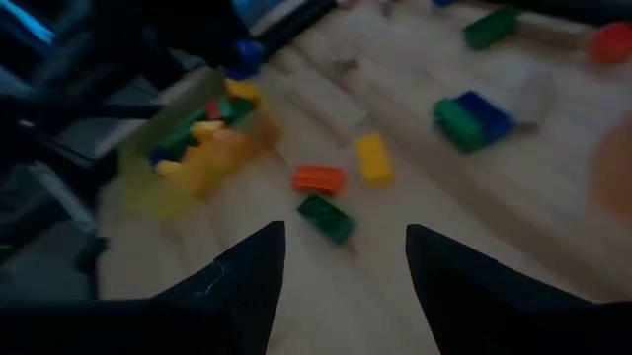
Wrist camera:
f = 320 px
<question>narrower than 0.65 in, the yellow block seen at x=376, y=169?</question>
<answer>No</answer>
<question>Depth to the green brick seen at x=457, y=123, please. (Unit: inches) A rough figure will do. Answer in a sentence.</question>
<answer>The camera is 13 in from the green brick seen at x=457, y=123.</answer>
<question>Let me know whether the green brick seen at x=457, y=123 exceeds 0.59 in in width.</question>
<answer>Yes</answer>
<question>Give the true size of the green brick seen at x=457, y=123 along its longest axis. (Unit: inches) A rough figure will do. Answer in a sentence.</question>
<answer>It comes to about 3 in.</answer>
